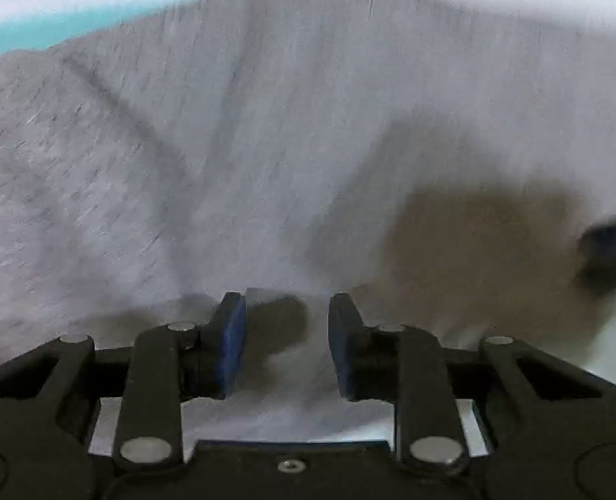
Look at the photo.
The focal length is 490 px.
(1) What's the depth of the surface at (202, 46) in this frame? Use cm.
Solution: 21.6cm
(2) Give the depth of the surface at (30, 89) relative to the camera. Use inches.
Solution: 7.3in
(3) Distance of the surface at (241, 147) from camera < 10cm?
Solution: nope
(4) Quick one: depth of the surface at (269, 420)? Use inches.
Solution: 7.1in
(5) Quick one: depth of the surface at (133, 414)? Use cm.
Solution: 7.4cm
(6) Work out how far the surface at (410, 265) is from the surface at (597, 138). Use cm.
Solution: 16.2cm
